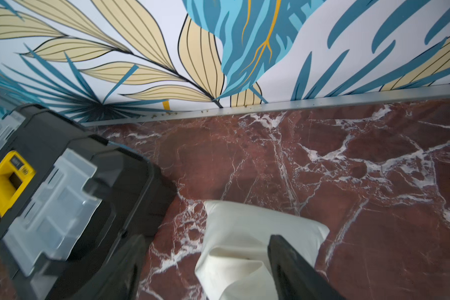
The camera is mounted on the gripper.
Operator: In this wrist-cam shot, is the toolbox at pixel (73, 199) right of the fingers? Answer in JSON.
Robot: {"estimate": false}
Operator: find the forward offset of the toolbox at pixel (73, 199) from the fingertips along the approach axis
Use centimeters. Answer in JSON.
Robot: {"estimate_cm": 9.7}
